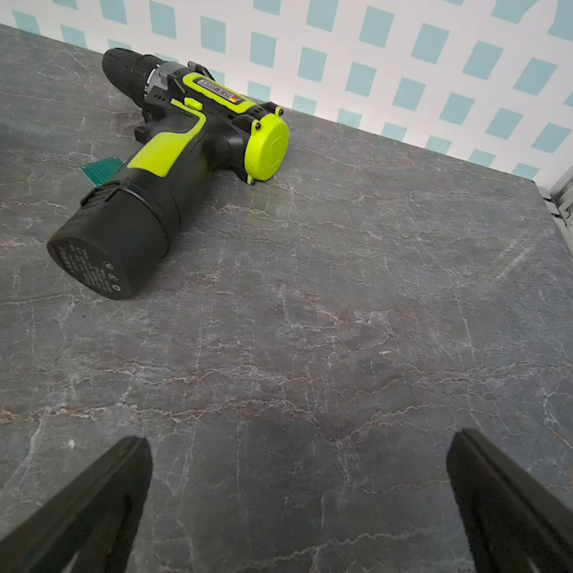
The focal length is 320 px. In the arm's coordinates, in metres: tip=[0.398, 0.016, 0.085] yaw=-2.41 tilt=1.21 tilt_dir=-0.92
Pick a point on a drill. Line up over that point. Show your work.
Drill: pixel (206, 130)
Where the gripper would land: (270, 506)
Offset right in the image ≈ -0.070 m
Offset up in the image ≈ 0.216 m
Image right, in the arm's axes = (cos(yaw), sin(yaw)) = (cos(-2.41), sin(-2.41)) = (-0.744, -0.668)
Image up, in the arm's axes = (-sin(yaw), cos(yaw)) = (0.668, -0.744)
Move = offset right · image right + offset up · image up = -0.070 · (-0.744, -0.668) + 0.216 · (0.668, -0.744) = (0.196, -0.114) m
New position = tip + move = (0.398, 0.016) + (0.196, -0.114) = (0.594, -0.098) m
Length of the move = √(0.196² + (-0.114)²) = 0.227 m
Lined up already (within 0.02 m)? 0.227 ≥ 0.02, so no
